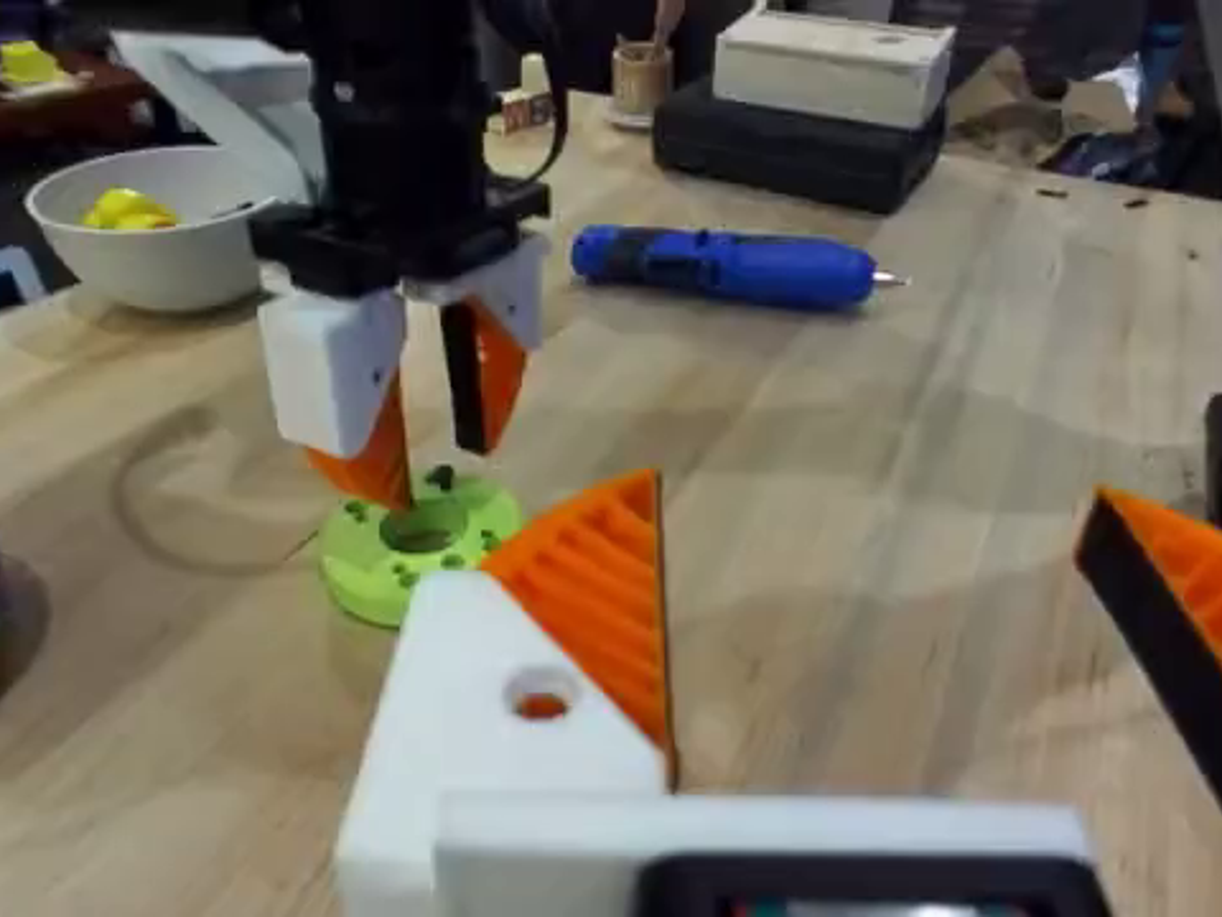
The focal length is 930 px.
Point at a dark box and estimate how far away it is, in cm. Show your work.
Location: (805, 141)
Opposite edges: (652, 129), (930, 165)
Span in pixels = √((930 - 652)² + (165 - 129)²) = 280 px
Actual span ≈ 24.8 cm
Depth = focal length · actual span / span in pixels = 930 · 24.8 / 280 = 82.4 cm
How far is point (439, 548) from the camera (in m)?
0.422
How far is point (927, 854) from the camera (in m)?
0.100
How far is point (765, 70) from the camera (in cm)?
81.8
